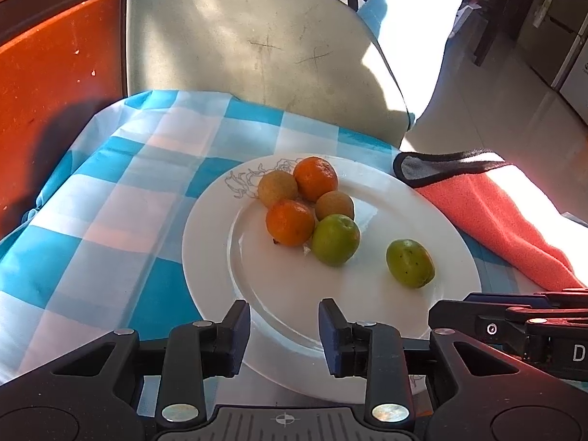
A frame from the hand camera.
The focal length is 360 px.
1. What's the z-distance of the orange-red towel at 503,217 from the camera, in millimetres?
282 millimetres
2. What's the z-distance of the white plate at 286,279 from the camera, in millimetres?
217 millimetres
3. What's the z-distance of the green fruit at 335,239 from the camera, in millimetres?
217 millimetres
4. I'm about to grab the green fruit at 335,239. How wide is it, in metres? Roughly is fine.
0.03 metres
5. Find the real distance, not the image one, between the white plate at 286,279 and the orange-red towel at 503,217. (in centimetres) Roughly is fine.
21 centimetres
